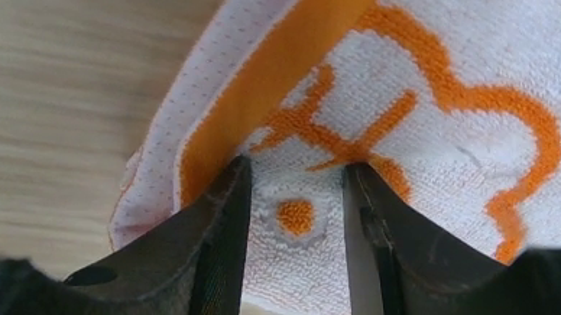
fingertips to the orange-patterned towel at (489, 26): 2.4 in
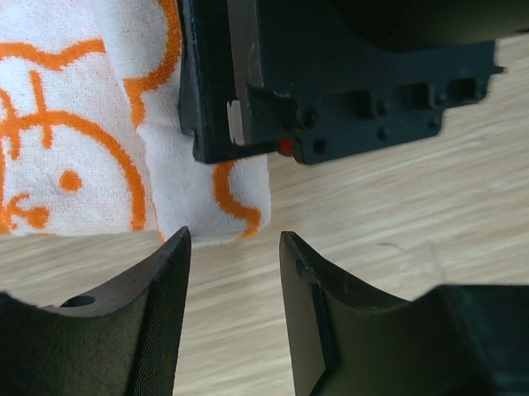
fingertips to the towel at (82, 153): 3.7 in
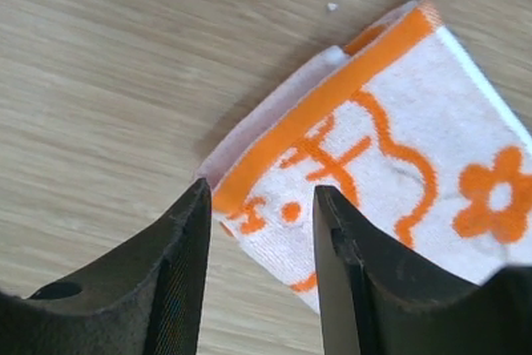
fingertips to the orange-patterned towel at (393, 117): 4.3 in
